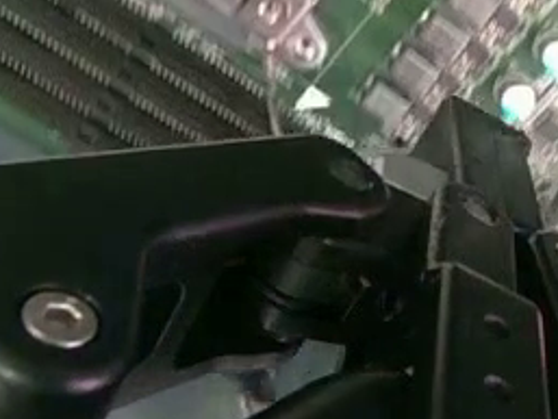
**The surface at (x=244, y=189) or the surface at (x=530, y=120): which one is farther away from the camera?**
The surface at (x=530, y=120)

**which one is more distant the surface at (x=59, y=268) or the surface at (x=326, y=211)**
The surface at (x=326, y=211)

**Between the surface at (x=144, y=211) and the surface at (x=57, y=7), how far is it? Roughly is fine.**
~13 cm

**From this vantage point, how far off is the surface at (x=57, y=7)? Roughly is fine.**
~21 cm

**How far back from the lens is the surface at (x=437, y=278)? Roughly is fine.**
~10 cm

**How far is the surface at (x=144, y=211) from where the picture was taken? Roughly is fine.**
~9 cm

